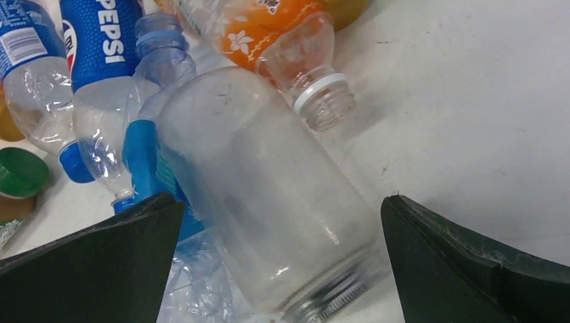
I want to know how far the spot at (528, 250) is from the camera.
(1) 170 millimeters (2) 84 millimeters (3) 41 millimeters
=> (1)
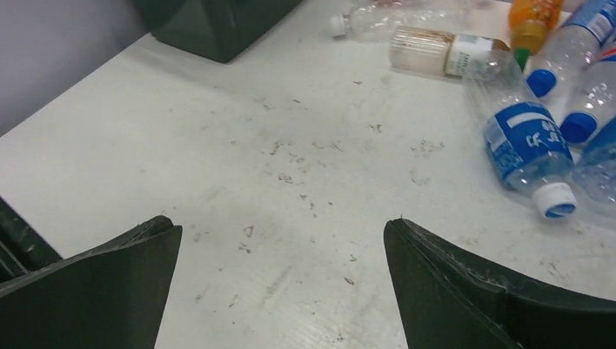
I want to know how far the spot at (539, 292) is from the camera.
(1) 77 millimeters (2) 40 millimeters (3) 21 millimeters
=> (1)
